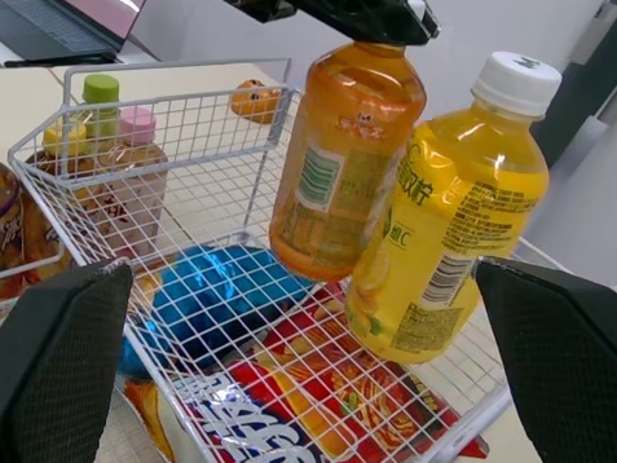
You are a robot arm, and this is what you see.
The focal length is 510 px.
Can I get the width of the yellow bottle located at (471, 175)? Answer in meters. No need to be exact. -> 0.06 m
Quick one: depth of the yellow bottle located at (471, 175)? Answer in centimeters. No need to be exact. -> 20 cm
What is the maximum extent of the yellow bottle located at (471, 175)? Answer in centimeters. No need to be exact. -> 16 cm
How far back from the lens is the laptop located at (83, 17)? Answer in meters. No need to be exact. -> 1.12 m
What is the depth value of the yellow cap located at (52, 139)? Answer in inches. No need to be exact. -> 12 in
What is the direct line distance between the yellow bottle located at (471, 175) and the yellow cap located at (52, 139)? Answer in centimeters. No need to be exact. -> 24 cm
